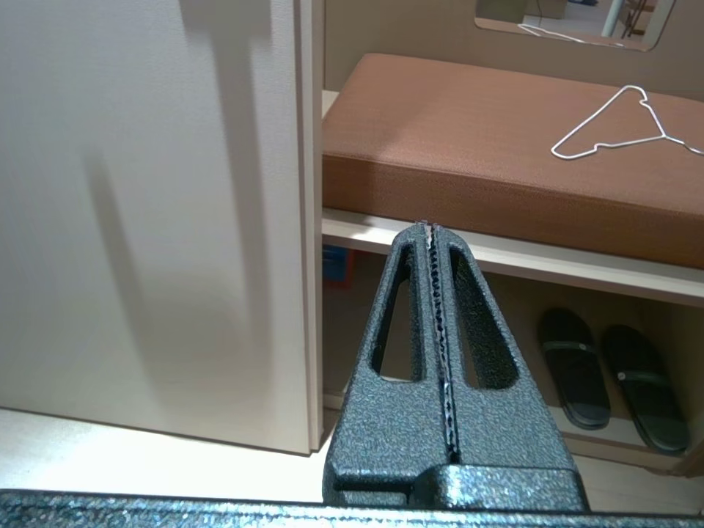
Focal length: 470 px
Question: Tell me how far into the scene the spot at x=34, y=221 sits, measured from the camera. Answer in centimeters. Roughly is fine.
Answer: About 58 centimeters.

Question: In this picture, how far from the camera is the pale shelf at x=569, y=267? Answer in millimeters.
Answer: About 597 millimeters.

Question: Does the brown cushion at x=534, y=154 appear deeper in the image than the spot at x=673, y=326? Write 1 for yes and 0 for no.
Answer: 0

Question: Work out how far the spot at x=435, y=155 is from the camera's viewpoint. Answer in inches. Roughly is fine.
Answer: About 24 inches.

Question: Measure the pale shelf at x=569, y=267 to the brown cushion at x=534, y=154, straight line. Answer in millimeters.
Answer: About 161 millimeters.

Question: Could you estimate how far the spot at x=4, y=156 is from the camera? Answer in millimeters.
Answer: About 525 millimeters.

